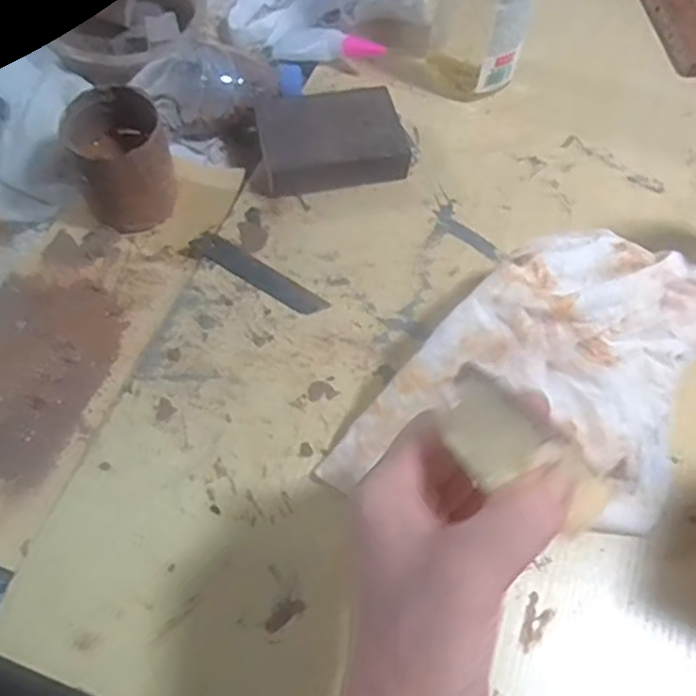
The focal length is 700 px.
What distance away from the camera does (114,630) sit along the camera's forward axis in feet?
1.141

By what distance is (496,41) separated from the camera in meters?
0.509

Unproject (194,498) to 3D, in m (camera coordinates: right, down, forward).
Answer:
(-0.084, 0.082, 0.383)

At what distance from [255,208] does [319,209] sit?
0.144 feet

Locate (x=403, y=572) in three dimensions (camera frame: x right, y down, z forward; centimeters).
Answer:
(1.8, 7.3, 22.7)

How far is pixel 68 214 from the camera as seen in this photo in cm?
48.3

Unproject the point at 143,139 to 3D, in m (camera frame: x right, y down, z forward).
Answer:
(-0.130, -0.133, 0.447)

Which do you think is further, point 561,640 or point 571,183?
point 571,183

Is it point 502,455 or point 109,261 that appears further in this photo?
point 109,261

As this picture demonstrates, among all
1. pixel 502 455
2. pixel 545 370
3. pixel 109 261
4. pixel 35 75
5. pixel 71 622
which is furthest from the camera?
pixel 35 75

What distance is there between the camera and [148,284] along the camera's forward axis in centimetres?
46.1

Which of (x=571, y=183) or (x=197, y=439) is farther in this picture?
(x=571, y=183)

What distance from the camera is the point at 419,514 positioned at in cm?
24.5

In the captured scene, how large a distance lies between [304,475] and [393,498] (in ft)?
0.490

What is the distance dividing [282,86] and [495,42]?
15.8cm

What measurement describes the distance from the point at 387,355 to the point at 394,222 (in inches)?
4.06

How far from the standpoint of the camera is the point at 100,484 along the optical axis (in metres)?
0.383

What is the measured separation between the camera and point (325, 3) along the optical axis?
0.579 meters

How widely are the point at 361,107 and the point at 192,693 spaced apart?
382 millimetres

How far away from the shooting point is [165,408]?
0.408 metres

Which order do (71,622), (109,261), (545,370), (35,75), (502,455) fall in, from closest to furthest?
(502,455) < (71,622) < (545,370) < (109,261) < (35,75)

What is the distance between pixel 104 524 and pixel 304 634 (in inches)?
4.73

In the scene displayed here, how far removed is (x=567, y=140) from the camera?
0.535m
